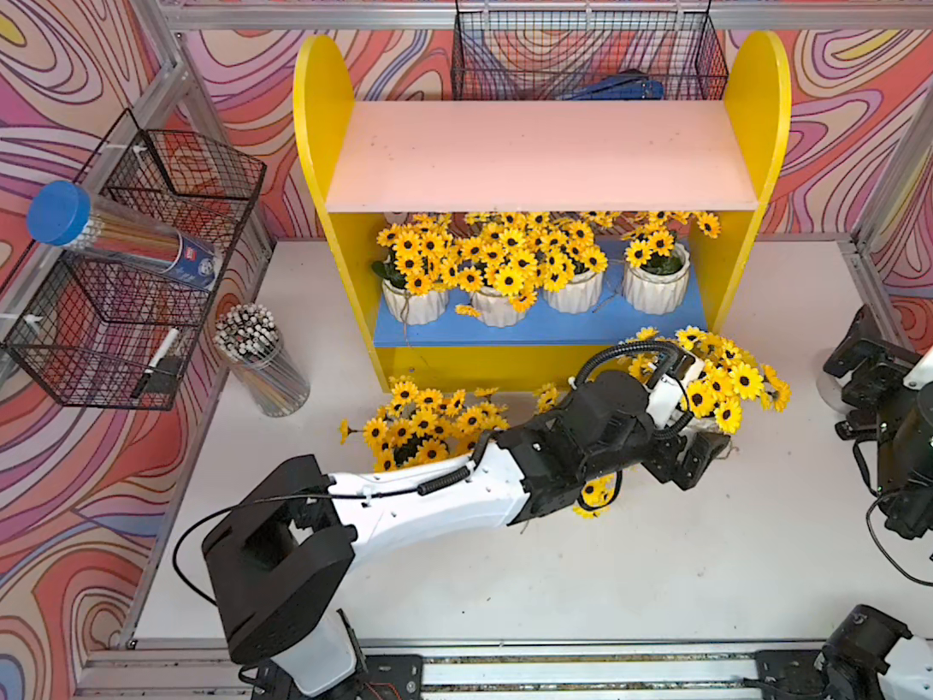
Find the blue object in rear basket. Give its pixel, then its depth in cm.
(631, 86), 90.4 cm
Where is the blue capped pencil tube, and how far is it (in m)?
(62, 213), 0.634 m
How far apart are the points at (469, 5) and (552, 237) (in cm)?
37.3
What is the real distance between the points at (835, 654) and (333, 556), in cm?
56.1
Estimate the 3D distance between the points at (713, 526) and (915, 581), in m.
0.43
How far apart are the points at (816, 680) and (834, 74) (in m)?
0.88
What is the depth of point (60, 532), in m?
0.74
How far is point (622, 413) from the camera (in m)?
0.58
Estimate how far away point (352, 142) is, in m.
0.77
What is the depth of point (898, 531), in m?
0.51
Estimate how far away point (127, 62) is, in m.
0.86
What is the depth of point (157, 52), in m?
0.92
